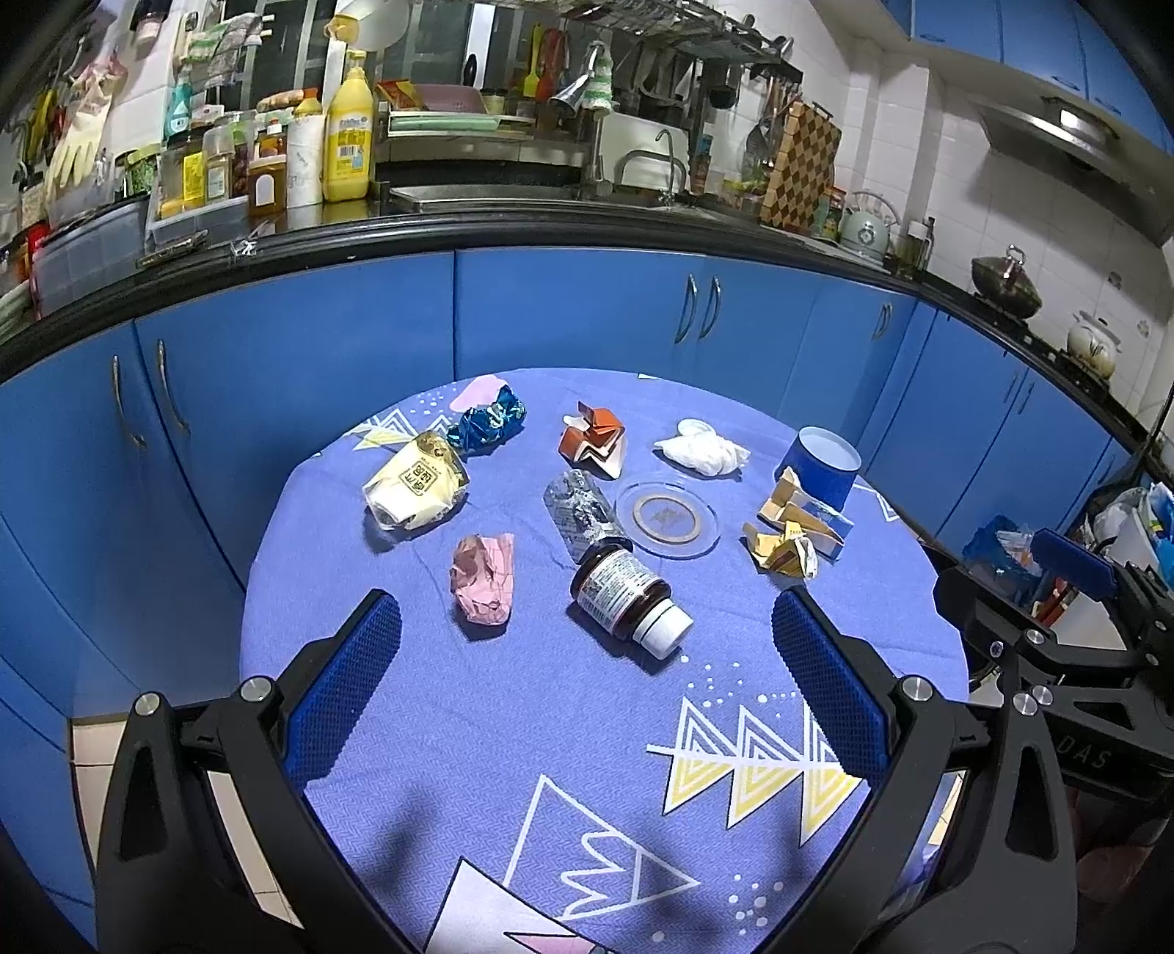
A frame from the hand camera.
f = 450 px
The distance from the camera to the orange carton comes out to 15.2 in.
The distance from the camera to the crumpled pink paper comes out to 10.0 in.
The distance from the camera to the blue round tub comes out to 14.4 in.
The distance from the camera to the blue foil wrapper at (x=489, y=424) comes out to 15.1 in.
The distance from the camera to the brown pill bottle comes out to 9.4 in.
The distance from the camera to the white tissue comes out to 15.7 in.
The breadth of the brown pill bottle is about 1.7 in.
Between the blue cloth and the cream packet, the one lying at greater depth is the cream packet.
